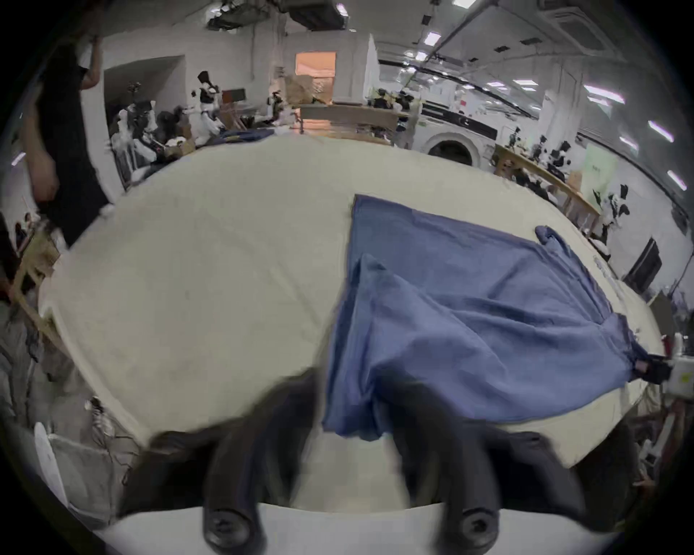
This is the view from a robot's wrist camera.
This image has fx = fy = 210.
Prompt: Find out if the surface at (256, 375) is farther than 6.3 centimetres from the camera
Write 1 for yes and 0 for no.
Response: 1

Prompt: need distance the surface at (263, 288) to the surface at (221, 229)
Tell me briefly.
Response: Roughly 14.2 centimetres in a straight line.

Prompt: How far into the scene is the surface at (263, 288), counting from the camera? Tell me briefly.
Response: About 20.6 centimetres.

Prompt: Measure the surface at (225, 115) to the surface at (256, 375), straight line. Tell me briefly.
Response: Somewhere around 474.9 centimetres.

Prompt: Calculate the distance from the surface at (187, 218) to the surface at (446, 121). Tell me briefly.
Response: About 147.1 centimetres.

